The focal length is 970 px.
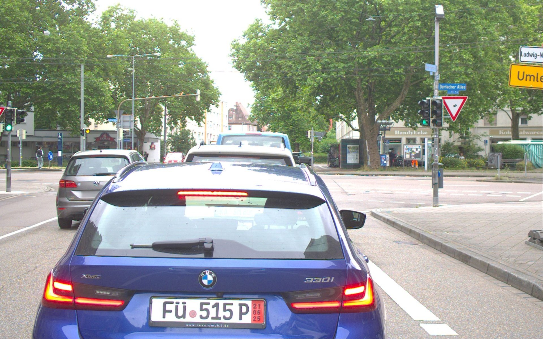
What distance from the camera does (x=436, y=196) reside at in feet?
111

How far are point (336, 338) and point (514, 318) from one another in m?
5.29

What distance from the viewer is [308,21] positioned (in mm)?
70165

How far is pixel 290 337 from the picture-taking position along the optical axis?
4355 millimetres

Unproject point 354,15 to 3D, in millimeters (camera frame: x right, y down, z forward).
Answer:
(6085, -10678, 69306)

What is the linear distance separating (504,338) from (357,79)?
71.8m

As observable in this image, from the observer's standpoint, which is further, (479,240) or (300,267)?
(479,240)

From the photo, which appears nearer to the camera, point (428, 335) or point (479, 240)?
point (428, 335)

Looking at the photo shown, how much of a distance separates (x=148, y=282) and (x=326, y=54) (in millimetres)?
65366

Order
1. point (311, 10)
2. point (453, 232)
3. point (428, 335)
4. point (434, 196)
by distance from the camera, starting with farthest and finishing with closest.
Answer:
point (311, 10) > point (434, 196) > point (453, 232) > point (428, 335)

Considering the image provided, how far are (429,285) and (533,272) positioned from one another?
53.7 inches

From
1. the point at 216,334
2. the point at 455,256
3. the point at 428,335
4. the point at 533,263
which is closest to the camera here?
the point at 216,334

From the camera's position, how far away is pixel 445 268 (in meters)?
13.3

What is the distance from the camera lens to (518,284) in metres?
11.5

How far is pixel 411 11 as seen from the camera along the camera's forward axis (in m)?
67.7

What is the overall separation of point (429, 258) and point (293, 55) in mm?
57452

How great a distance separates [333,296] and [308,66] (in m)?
65.2

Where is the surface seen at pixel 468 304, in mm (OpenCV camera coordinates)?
(2057, 1424, 10037)

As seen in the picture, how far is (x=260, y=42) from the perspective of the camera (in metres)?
71.9

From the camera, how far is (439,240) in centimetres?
1648

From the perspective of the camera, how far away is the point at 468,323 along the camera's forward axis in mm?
8814

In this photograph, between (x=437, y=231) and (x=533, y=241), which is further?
(x=437, y=231)

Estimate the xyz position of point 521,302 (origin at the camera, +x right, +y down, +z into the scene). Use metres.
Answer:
(2.68, 1.44, 10.30)
